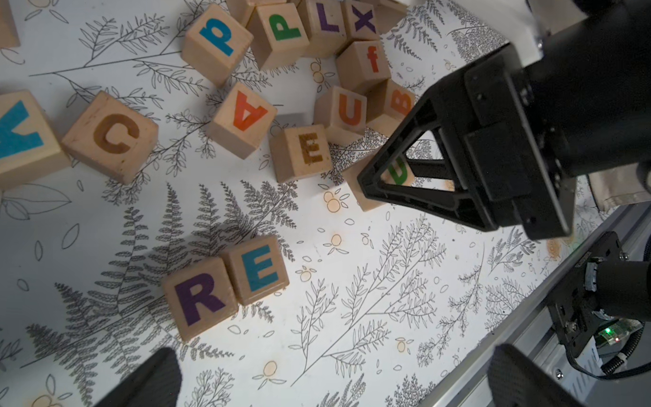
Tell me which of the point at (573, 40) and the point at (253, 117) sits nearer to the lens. point at (573, 40)
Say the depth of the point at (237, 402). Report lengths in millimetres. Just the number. 201
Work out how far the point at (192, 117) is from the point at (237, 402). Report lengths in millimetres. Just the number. 165
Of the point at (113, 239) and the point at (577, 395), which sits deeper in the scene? point at (577, 395)
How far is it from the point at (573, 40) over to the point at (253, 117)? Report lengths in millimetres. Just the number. 156
